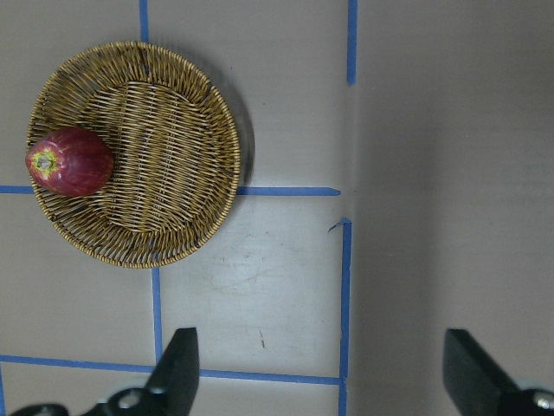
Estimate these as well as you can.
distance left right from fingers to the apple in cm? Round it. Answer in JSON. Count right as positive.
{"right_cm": -24}
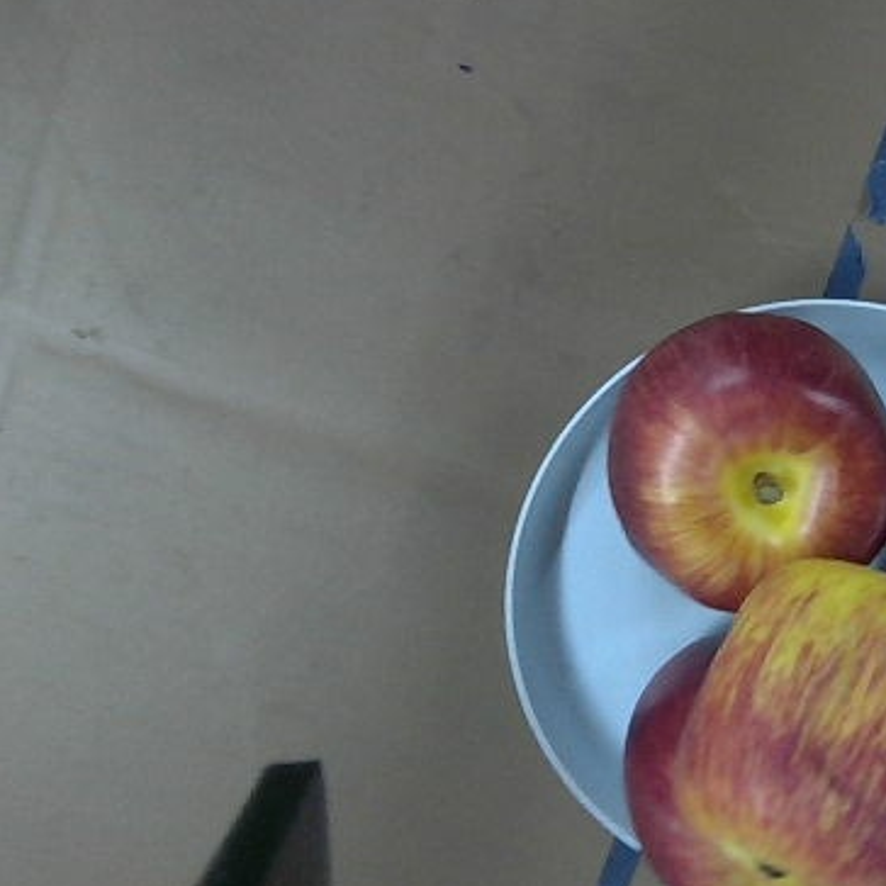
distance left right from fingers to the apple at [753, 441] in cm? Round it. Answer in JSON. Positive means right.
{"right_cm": 3}
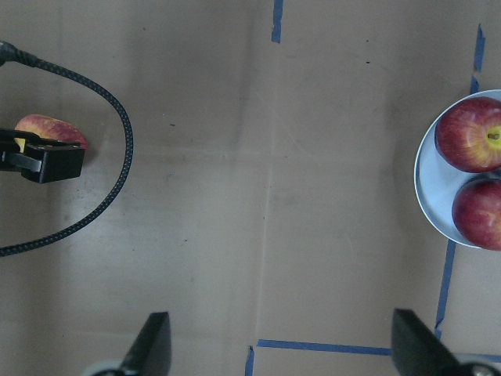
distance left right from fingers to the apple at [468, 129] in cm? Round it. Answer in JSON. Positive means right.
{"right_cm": 20}
